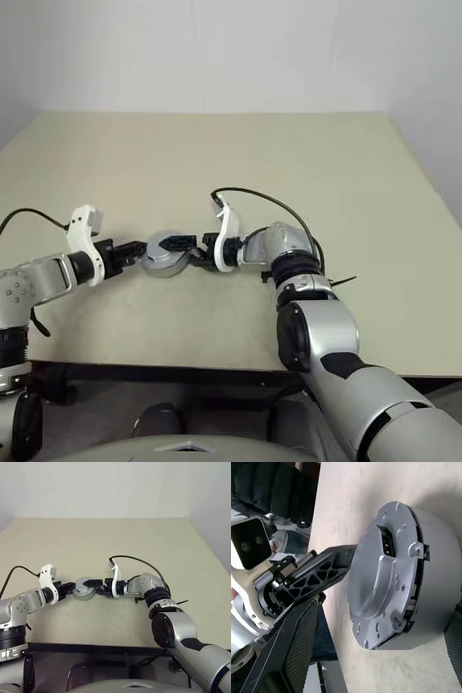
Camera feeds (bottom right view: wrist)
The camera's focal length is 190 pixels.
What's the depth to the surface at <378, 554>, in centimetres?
Its depth is about 9 cm.

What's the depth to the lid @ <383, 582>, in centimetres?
Its depth is about 9 cm.

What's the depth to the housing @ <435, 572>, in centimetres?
Its depth is about 8 cm.

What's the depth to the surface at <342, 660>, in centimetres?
Its depth is about 25 cm.

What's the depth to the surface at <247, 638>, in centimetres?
Its depth is about 20 cm.

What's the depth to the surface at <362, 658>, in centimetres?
Its depth is about 20 cm.

